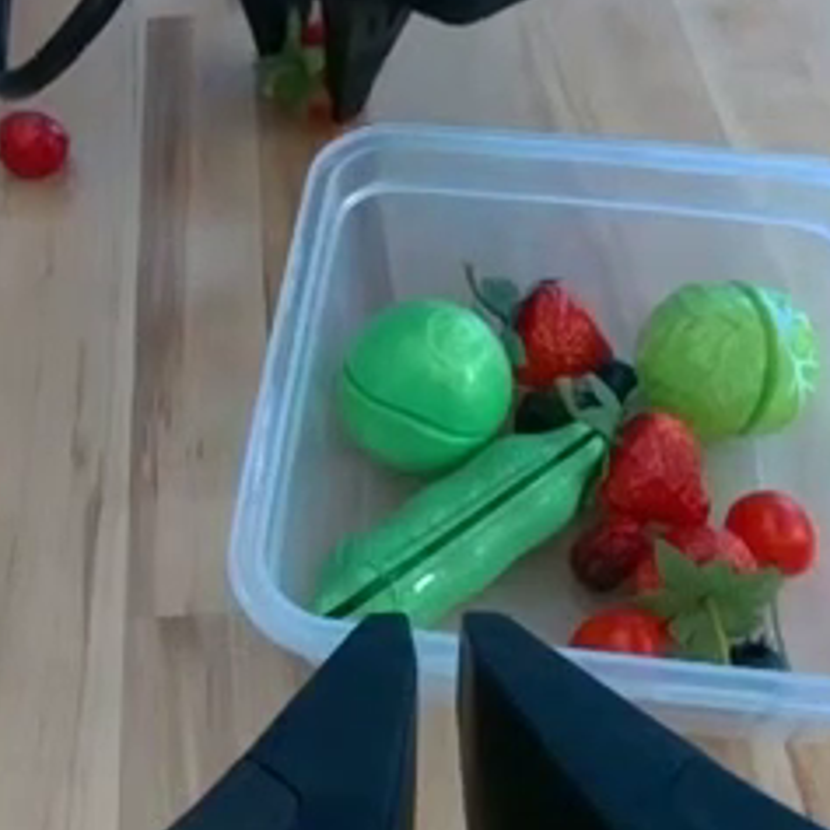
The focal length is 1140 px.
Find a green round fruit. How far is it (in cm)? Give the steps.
Pixel: (429, 362)
Edges: (363, 447), (484, 326)
Size in pixels = sqrt((484 - 363)**2 + (447 - 326)**2) = 171 px
Physical size ~ 5.6 cm
Distance = focal length * physical size / size in pixels = 1140 * 5.6 / 171 = 37.3 cm
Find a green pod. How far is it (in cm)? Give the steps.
Pixel: (411, 569)
Edges: (434, 485), (495, 574)
Size in pixels = sqrt((495 - 434)**2 + (574 - 485)**2) = 108 px
Physical size ~ 3.2 cm
Distance = focal length * physical size / size in pixels = 1140 * 3.2 / 108 = 33.8 cm
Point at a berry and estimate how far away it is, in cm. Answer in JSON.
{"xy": [29, 134], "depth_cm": 46.0}
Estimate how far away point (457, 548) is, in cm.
33.4
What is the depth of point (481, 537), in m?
0.336
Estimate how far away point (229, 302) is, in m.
0.431
